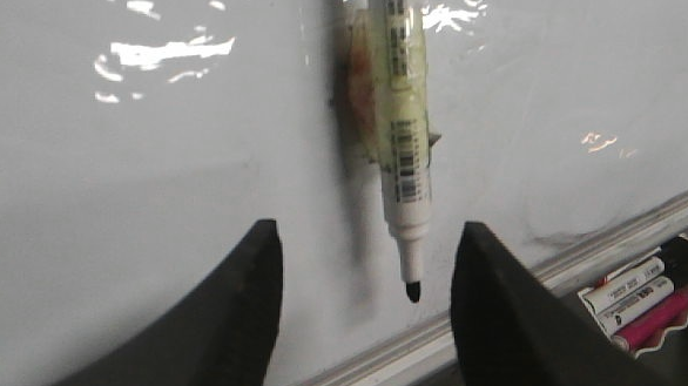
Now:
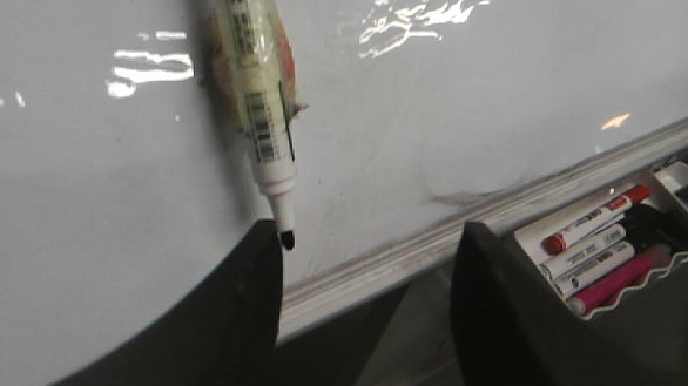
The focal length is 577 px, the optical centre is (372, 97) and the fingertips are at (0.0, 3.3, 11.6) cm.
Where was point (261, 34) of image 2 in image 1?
[417, 53]
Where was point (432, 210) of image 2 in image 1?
[532, 252]
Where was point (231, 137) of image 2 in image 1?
[354, 166]
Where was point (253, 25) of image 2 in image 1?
[410, 42]
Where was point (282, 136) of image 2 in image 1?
[425, 173]
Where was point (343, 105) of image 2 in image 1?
[461, 131]
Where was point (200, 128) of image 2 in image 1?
[325, 153]
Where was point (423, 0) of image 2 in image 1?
[545, 16]
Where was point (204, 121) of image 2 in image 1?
[330, 146]
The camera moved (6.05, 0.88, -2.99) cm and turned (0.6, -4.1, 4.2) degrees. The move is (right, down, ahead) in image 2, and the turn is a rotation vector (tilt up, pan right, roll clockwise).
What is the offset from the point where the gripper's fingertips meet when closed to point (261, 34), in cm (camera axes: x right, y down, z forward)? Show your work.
Match in image 1: (417, 53)
Lens distortion: small
With the camera's turn undone = (417, 53) rotated by (-0.6, 4.1, -4.2) degrees = (456, 54)
Disparity in x = 456 - 261 = 195 px
Pixels from centre = 456 - 372 = 84 px
Depth = (focal length * move right - pixels from centre * move ahead) / disparity = (577 * 6.05 - 84 * (-2.99)) / 195 = (3490.85 - (-251.16)) / 195 = 3742.01 / 195 = 19.2 cm
Right of the camera = (x - centre x) * depth / focal length = (261 - 372) * 19.2 / 577 = -3.7 cm
Down from the camera = (y - centre y) * depth / focal length = (34 - 97) * 19.2 / 577 = -2.1 cm
Offset = (right, down, depth) - fingertips = (-3.7, -2.1, 19.2) - (0.0, 3.3, 11.6) = (-3.7, -5.4, 7.6) cm
Between the fingers? no
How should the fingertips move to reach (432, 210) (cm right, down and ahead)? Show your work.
Match in image 1: (532, 252)
Lens distortion: small
With the camera's turn undone = (532, 252) rotated by (-0.6, 4.1, -4.2) degrees = (590, 248)
Disparity in x = 590 - 432 = 158 px
Pixels from centre = 590 - 372 = 218 px
Depth = (focal length * move right - pixels from centre * move ahead) / disparity = (577 * 6.05 - 218 * (-2.99)) / 158 = (3490.85 - (-651.82)) / 158 = 4142.67 / 158 = 26.2 cm
Right of the camera = (x - centre x) * depth / focal length = (432 - 372) * 26.2 / 577 = 2.7 cm
Down from the camera = (y - centre y) * depth / focal length = (210 - 97) * 26.2 / 577 = 5.1 cm
Offset = (right, down, depth) - fingertips = (2.7, 5.1, 26.2) - (0.0, 3.3, 11.6) = (2.7, 1.8, 14.6) cm
Between the fingers? no
